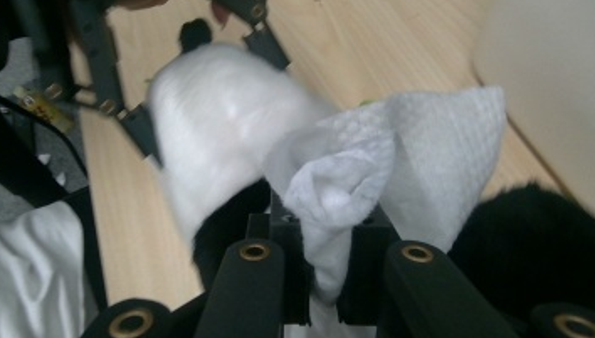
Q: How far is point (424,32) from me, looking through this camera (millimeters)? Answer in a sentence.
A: The photo places point (424,32) at a depth of 334 mm.
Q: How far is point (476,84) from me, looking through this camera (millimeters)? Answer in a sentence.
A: The photo places point (476,84) at a depth of 304 mm.
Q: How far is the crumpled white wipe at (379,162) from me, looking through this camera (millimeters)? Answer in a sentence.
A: The photo places the crumpled white wipe at (379,162) at a depth of 78 mm.
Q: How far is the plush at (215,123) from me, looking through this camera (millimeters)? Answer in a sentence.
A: The photo places the plush at (215,123) at a depth of 153 mm.
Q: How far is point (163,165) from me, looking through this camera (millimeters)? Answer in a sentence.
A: The photo places point (163,165) at a depth of 168 mm.
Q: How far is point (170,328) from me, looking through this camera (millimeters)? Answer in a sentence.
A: The photo places point (170,328) at a depth of 54 mm.
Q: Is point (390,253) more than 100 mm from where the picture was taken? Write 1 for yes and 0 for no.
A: 0
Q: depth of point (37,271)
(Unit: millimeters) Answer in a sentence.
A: The camera is separated from point (37,271) by 332 mm.
